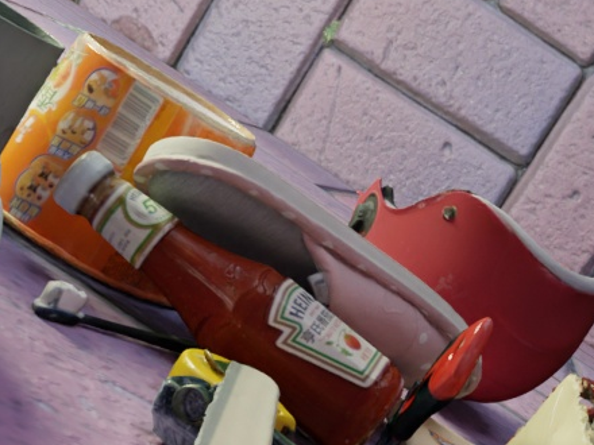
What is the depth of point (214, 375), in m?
0.587
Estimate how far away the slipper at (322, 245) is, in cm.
72.9
